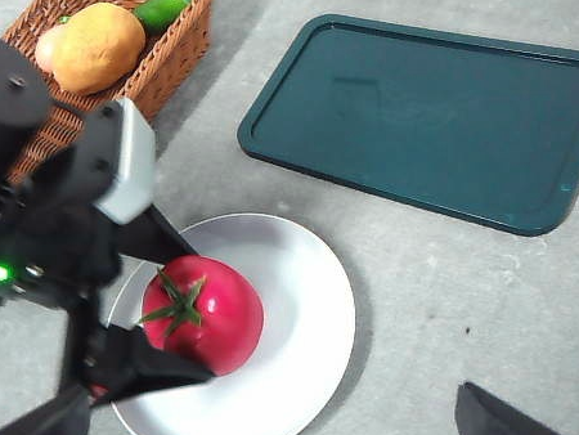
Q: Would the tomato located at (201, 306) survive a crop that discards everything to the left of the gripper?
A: No.
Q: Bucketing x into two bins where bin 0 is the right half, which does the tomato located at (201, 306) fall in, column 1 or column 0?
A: Column 1.
